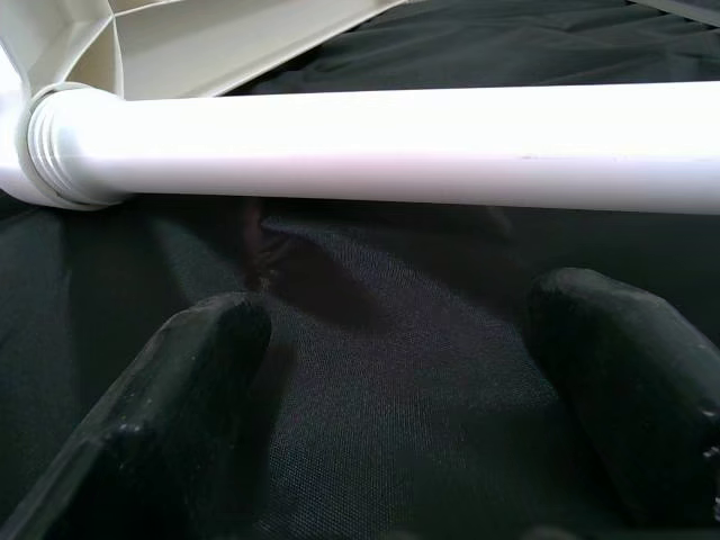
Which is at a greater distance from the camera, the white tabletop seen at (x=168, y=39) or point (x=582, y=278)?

The white tabletop seen at (x=168, y=39).

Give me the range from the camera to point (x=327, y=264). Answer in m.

0.136 metres.

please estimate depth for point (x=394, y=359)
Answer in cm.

10.9 centimetres.

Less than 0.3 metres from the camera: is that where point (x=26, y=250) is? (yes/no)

Yes.

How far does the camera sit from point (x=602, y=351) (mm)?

73 millimetres.

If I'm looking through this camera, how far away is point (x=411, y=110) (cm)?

11.6 centimetres.

